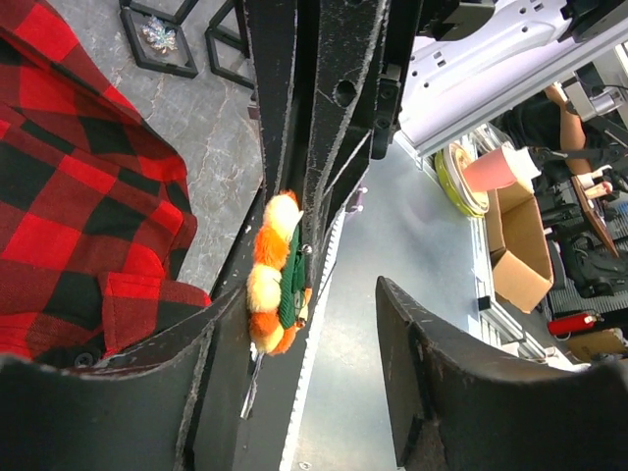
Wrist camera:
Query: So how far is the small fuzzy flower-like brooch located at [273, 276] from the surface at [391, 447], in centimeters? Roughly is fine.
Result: approx 39 centimeters
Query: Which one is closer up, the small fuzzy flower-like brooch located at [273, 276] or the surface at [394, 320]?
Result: The surface at [394, 320], I think.
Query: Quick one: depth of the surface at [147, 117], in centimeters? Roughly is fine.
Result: The camera is 38 centimeters from the surface at [147, 117].
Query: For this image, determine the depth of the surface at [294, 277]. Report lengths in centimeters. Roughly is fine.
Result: Its depth is about 16 centimeters.
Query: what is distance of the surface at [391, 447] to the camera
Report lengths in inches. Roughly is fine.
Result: It's 17 inches away.
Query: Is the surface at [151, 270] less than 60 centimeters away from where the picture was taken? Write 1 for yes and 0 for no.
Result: 1
